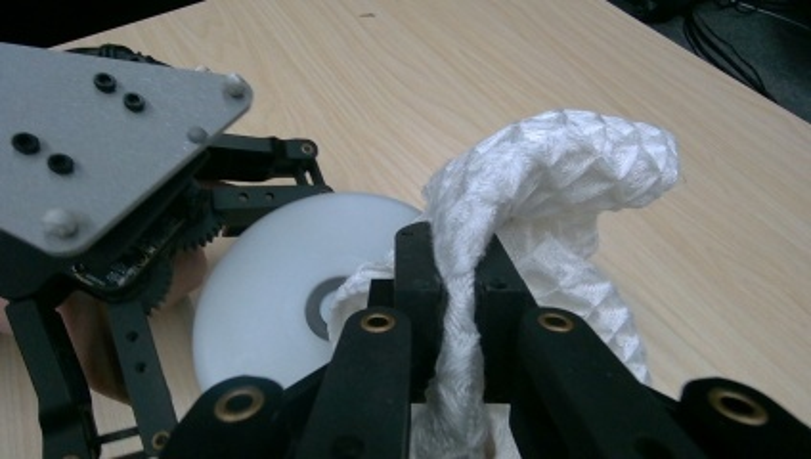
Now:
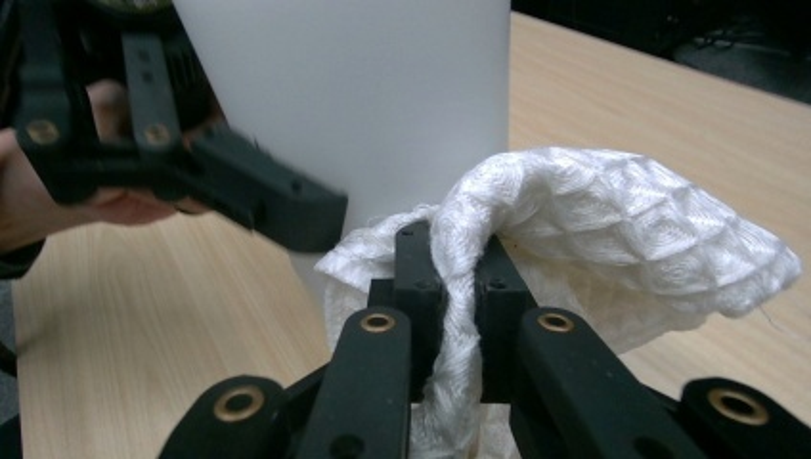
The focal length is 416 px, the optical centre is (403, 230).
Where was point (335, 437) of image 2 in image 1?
on the gripper
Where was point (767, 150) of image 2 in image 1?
[777, 186]
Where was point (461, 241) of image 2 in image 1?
moved
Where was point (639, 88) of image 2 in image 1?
[656, 85]
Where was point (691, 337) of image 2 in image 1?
hidden
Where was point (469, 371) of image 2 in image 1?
moved
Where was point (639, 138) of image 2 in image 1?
hidden
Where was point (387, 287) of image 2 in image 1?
on the gripper
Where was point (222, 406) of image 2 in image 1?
on the gripper
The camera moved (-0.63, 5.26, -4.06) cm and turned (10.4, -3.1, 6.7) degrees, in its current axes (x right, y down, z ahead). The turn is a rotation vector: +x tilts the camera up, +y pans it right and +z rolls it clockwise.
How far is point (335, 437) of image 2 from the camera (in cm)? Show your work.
In image 1: it moves with the camera, so can't triangulate
Estimated depth ≈ 4.9 cm
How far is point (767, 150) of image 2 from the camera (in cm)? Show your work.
In image 1: (777, 186)
Lens distortion: small
Corrected for the turn = (777, 186) rotated by (-10.4, 3.1, -6.7) degrees = (811, 215)
Disparity in y = 215 − 150 = 65 px
Pixels from centre = 215 − 230 = -15 px
Depth = (focal length × move down − pixels from centre × move ahead) / disparity = (416 × 5.26 − (-15) × (-4.06)) / 65 = (2188.16 − 60.9) / 65 = 2127.26 / 65 = 32.7 cm
